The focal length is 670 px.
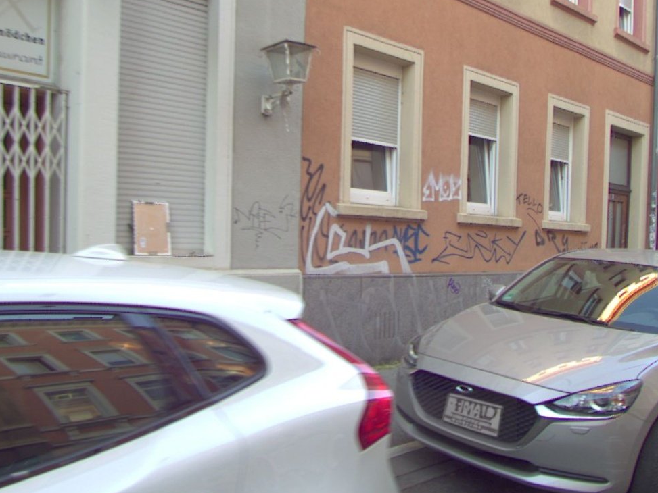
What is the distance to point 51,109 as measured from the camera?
18.4 ft

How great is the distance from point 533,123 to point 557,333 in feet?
20.9

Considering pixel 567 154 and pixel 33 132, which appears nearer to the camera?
pixel 33 132

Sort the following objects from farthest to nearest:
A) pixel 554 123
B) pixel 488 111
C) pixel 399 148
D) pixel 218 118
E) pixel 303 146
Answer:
pixel 554 123
pixel 488 111
pixel 399 148
pixel 303 146
pixel 218 118

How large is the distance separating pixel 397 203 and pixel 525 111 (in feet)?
10.5

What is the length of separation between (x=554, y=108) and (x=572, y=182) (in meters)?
1.51

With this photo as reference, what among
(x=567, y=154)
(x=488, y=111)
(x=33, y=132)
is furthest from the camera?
(x=567, y=154)

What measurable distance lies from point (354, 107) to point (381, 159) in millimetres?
1064

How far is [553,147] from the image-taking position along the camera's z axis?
1057 centimetres

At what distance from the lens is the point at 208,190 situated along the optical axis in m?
6.22

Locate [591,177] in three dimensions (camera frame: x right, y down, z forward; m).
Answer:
(4.30, -1.09, 11.54)

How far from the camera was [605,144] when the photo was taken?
11821 mm

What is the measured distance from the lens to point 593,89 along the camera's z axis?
1145 cm

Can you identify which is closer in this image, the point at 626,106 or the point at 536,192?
the point at 536,192

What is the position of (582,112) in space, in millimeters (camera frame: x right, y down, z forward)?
(4110, -2112, 11402)

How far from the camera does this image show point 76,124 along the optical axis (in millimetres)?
5279

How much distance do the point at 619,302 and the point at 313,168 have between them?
308 centimetres

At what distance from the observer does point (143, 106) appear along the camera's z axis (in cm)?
576

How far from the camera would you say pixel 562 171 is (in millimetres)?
11570

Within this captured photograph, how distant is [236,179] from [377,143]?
285 centimetres

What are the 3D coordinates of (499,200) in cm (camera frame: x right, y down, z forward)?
(242, -64, 994)

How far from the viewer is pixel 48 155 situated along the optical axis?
207 inches

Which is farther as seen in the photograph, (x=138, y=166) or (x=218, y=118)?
(x=218, y=118)
